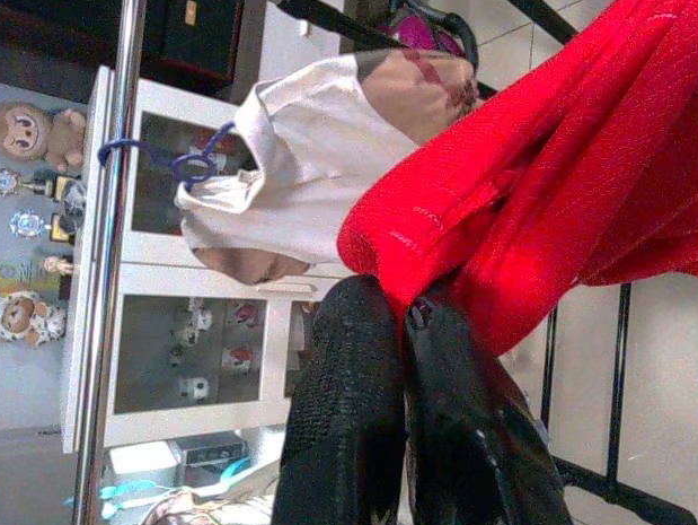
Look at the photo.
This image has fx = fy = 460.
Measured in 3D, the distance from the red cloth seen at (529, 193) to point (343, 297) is 0.042 metres.
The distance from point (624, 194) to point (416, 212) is 0.039 metres.
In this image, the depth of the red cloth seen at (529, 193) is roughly 0.088 metres.
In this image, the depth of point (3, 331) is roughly 1.044 metres.
